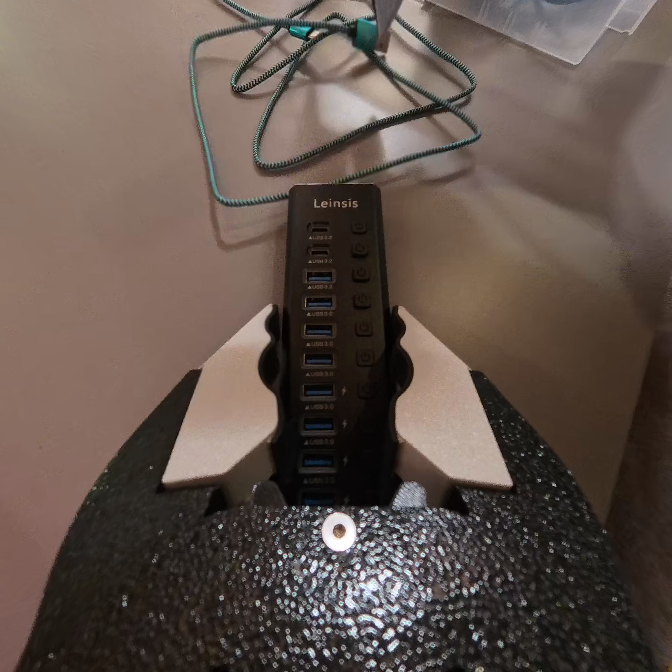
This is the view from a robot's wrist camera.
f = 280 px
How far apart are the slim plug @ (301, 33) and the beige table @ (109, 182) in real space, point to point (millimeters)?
Best guess: 183mm.
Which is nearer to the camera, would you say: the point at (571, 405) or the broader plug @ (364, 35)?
The point at (571, 405) is the nearer one.
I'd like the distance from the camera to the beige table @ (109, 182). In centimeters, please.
It's about 18.2cm away.
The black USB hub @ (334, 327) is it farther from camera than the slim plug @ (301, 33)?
Nope.
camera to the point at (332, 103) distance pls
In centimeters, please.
20.6cm.
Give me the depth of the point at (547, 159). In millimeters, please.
Looks like 190mm.
